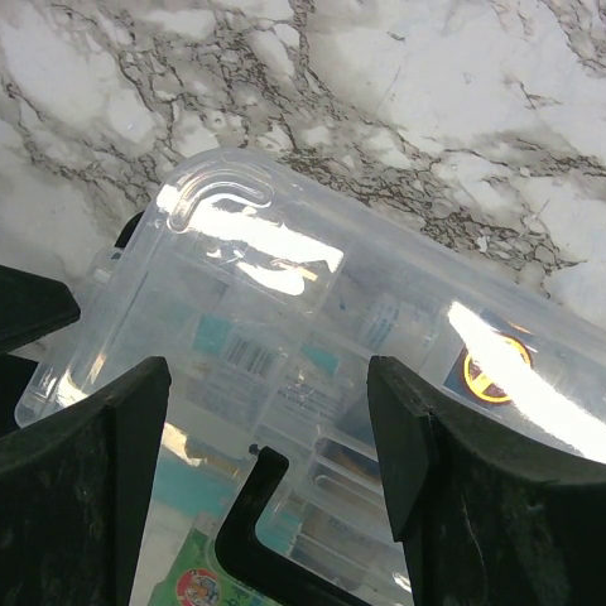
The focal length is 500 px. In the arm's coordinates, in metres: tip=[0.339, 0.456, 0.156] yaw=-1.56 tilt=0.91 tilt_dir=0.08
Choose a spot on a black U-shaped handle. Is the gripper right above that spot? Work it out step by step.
Black U-shaped handle: at (258, 567)
Spot straight below the gripper: (294, 343)
Offset right in the picture ≈ -0.004 m
Offset up in the picture ≈ -0.064 m
Picture right, in the arm's axes = (cos(yaw), sin(yaw)) = (cos(-1.56), sin(-1.56)) = (0.011, -1.000)
Picture up, in the arm's axes = (-sin(yaw), cos(yaw)) = (1.000, 0.011)
Move = offset right · picture right + offset up · picture up = -0.004 · (0.011, -1.000) + (-0.064) · (1.000, 0.011) = (-0.064, 0.003) m
New position = tip + move = (0.339, 0.456) + (-0.064, 0.003) = (0.275, 0.459) m
Length of the move = √((-0.064)² + 0.003²) = 0.064 m
Lined up (within 0.02 m)? 0.064 ≥ 0.02, so no
